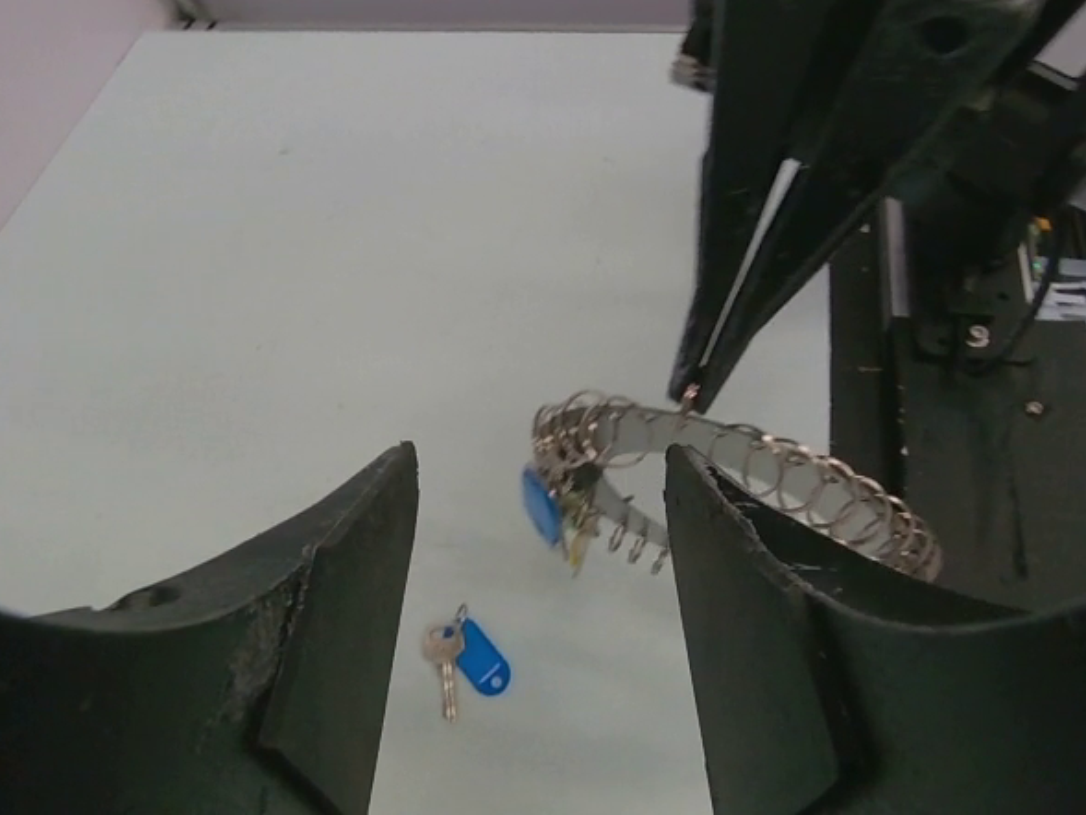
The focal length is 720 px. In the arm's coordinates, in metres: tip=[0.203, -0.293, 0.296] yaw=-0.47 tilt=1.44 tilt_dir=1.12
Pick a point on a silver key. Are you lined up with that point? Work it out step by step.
Silver key: pixel (443, 644)
Spot straight below the gripper: (617, 688)
Offset right in the picture ≈ -0.098 m
Offset up in the picture ≈ 0.025 m
Picture right, in the arm's axes = (cos(yaw), sin(yaw)) = (cos(-0.47), sin(-0.47)) = (0.892, -0.453)
Picture up, in the arm's axes = (-sin(yaw), cos(yaw)) = (0.453, 0.892)
Move = offset right · picture right + offset up · picture up = -0.098 · (0.892, -0.453) + 0.025 · (0.453, 0.892) = (-0.076, 0.067) m
Target = tip + move = (0.203, -0.293) + (-0.076, 0.067) = (0.127, -0.226) m
Length of the move = √((-0.076)² + 0.067²) = 0.101 m
Lined up (within 0.02 m)? 0.101 ≥ 0.02, so no
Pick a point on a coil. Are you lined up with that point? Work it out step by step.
Coil: pixel (812, 487)
Spot straight below the gripper: (617, 688)
Offset right in the picture ≈ 0.071 m
Offset up in the picture ≈ 0.020 m
Picture right, in the arm's axes = (cos(yaw), sin(yaw)) = (cos(-0.47), sin(-0.47)) = (0.892, -0.453)
Picture up, in the arm's axes = (-sin(yaw), cos(yaw)) = (0.453, 0.892)
Move = offset right · picture right + offset up · picture up = 0.071 · (0.892, -0.453) + 0.020 · (0.453, 0.892) = (0.072, -0.014) m
Target = tip + move = (0.203, -0.293) + (0.072, -0.014) = (0.275, -0.307) m
Length of the move = √(0.072² + (-0.014)²) = 0.073 m
Lined up (within 0.02 m)? 0.073 ≥ 0.02, so no
